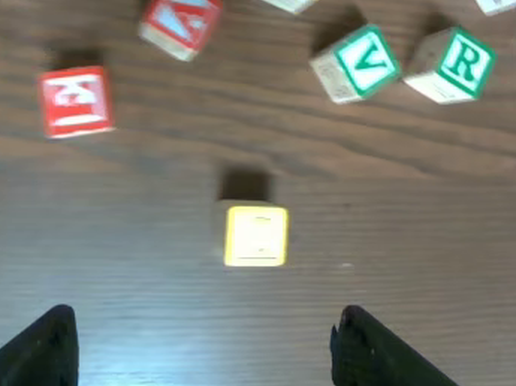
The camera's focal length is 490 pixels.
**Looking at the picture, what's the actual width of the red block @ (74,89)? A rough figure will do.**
30 mm

